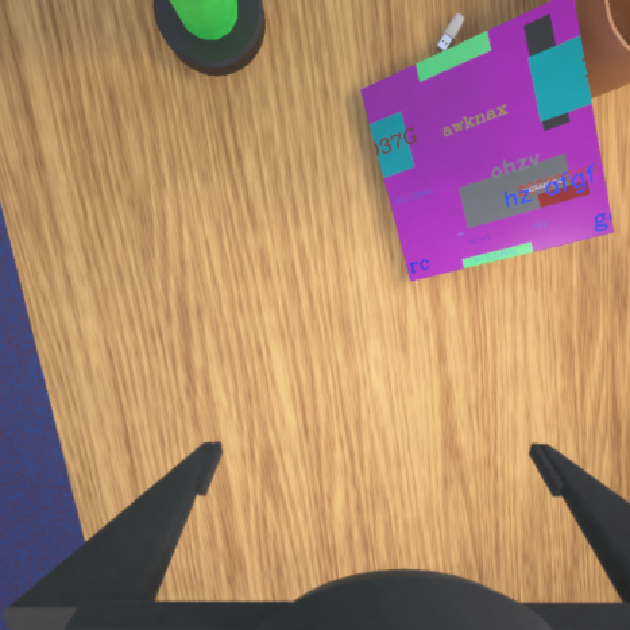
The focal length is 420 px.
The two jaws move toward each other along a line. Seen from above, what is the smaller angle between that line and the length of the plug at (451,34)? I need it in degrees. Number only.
58
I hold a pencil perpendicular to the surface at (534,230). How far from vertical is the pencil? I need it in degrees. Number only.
26
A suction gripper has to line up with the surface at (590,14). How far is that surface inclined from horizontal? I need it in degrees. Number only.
85
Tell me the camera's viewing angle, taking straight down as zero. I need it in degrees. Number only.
8
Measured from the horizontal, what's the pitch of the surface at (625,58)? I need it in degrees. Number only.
87
